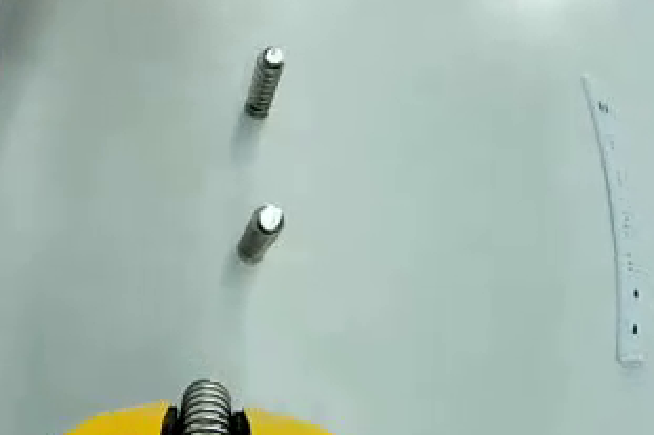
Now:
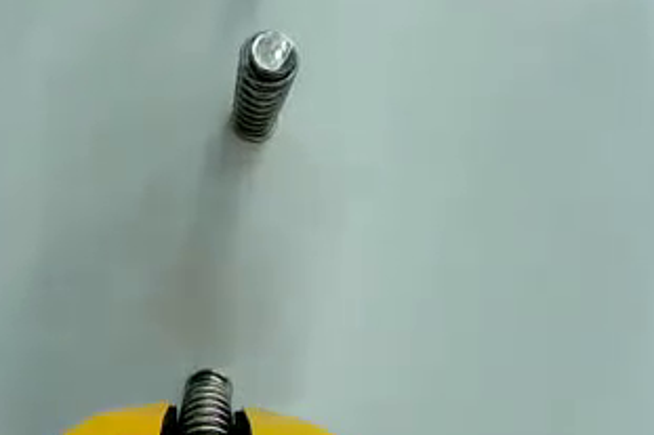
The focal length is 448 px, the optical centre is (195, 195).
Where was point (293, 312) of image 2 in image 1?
[283, 369]
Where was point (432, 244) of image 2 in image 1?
[372, 319]
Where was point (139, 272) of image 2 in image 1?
[182, 351]
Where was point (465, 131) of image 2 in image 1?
[391, 242]
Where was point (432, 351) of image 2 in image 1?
[379, 389]
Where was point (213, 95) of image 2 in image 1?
[220, 232]
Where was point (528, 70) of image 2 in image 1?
[439, 190]
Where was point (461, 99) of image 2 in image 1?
[388, 220]
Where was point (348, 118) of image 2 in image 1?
[311, 243]
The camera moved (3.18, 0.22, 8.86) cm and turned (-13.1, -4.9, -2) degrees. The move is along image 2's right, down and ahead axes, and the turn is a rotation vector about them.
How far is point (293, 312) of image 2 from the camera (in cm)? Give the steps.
Match in image 1: (283, 369)
Lens distortion: too large to triangulate
Depth ≈ 15.6 cm
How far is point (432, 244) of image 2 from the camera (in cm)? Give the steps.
Match in image 1: (372, 319)
Lens distortion: too large to triangulate
Depth ≈ 15.7 cm
